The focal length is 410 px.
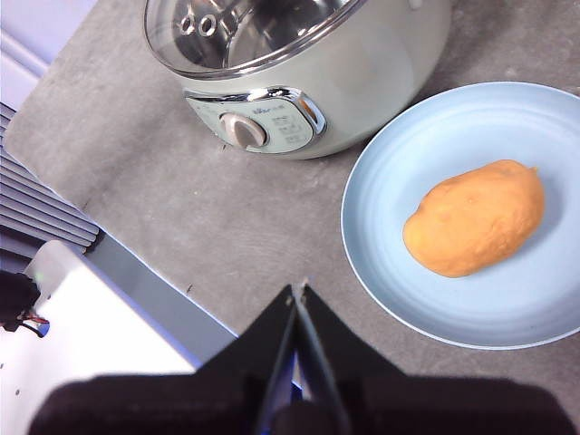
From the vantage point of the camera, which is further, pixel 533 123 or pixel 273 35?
pixel 273 35

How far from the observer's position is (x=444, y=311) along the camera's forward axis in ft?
0.941

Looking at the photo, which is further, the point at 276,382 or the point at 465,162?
the point at 465,162

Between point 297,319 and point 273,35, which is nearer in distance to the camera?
point 297,319

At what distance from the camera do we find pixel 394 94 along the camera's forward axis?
12.73 inches

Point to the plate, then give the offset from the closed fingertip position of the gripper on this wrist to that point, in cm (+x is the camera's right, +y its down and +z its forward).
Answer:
(381, 200), offset (7.1, -3.9, 20.6)

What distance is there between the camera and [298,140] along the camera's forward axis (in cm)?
32.5

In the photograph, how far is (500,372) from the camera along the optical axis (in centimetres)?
26.4

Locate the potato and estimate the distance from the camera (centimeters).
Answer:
(476,218), 25.2 centimeters

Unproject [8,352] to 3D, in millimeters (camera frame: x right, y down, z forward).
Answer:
(-335, 158, 474)

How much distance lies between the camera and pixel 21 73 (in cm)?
139.3

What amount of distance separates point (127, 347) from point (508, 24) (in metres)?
0.464

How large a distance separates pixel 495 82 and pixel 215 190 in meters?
0.279

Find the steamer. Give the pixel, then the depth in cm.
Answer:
[363, 73], 29.4 cm

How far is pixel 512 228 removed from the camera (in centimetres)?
25.0

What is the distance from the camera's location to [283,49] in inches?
10.58

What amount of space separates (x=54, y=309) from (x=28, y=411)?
4.23 inches

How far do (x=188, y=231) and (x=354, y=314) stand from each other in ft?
0.669

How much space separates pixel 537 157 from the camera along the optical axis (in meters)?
0.302

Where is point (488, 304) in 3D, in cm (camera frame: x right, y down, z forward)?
(13.0, 6.0, 27.8)
